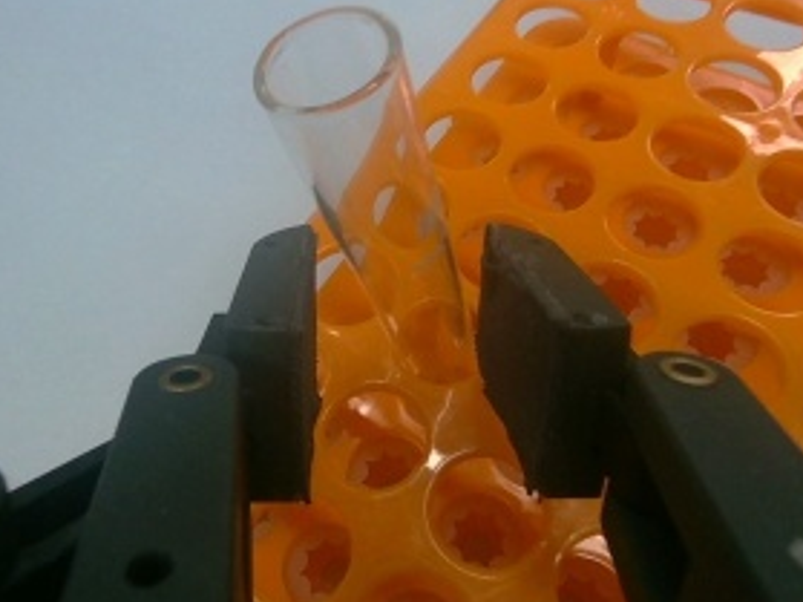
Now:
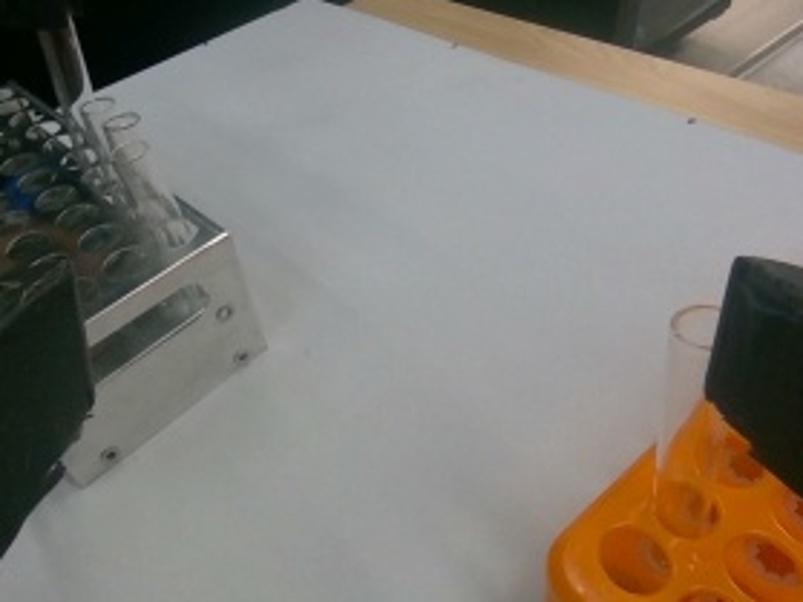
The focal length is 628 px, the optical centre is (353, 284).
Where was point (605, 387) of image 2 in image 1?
[181, 319]
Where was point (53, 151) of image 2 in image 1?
out of view
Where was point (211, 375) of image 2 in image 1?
out of view
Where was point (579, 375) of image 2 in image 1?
[148, 309]
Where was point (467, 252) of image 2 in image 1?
[22, 148]
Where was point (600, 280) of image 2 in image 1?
[193, 156]
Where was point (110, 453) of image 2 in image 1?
out of view
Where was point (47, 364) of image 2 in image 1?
on the gripper
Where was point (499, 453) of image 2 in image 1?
[22, 460]
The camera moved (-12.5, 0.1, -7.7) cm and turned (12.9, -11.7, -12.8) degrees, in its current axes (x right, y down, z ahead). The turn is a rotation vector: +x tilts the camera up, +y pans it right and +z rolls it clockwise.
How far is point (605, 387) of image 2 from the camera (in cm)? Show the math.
Same point in image 1: (181, 319)
Lens distortion: small
Without the rotation = (181, 319) rotated by (-12.9, 11.7, 12.8) degrees = (290, 435)
Disparity in x = 290 − 605 = -315 px
Pixels from centre = 290 − 353 = -63 px
Depth = (focal length × move right − pixels from centre × move ahead) ÷ disparity = (628 × (-12.5) − (-63) × (-7.7)) ÷ (-315) = (-7850 − 485.1) ÷ (-315) = -8335.1 ÷ (-315) = 26.5 cm
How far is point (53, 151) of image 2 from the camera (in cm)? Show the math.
Same point in image 1: out of view, so can't triangulate
Depth ≈ 31.9 cm
